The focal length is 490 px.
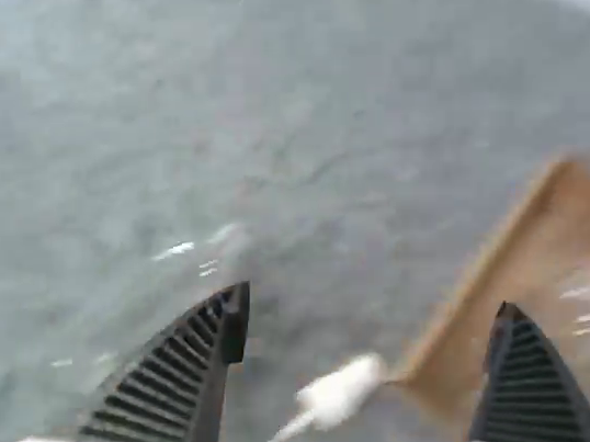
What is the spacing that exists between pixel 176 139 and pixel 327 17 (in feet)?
0.483

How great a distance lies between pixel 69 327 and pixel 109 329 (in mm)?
23

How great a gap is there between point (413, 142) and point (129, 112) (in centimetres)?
19.1

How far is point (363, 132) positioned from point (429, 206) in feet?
0.218

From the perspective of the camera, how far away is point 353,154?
12.56 inches

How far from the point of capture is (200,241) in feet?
0.989

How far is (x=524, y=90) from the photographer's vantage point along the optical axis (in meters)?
0.340

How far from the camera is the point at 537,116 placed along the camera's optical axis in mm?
331

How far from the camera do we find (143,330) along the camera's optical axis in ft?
0.929

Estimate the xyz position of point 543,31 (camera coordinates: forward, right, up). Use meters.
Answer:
(0.365, 0.185, 0.141)

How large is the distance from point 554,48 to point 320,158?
19.9 centimetres

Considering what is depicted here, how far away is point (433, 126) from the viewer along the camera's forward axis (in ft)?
1.070

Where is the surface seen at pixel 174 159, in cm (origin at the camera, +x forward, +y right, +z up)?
(32.2, -7.8, 4.0)

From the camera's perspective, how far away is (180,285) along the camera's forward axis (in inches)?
11.49

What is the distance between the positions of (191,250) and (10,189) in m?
0.126

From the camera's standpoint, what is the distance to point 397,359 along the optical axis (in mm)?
271

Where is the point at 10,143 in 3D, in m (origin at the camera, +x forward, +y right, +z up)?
(0.330, -0.187, 0.051)

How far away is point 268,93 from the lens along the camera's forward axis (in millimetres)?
339
